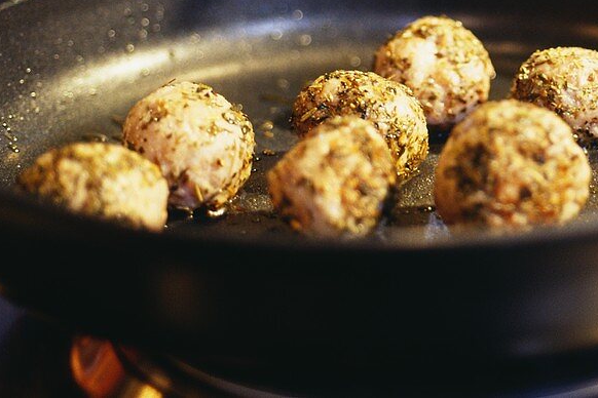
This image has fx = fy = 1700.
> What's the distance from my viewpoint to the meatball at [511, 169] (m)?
0.482 m
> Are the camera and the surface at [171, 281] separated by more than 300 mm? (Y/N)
Y
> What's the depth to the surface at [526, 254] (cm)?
41.4 cm
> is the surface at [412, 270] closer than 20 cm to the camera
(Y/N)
N
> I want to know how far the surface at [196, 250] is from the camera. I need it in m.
0.412 m
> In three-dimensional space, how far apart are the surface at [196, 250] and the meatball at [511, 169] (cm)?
10.4 cm
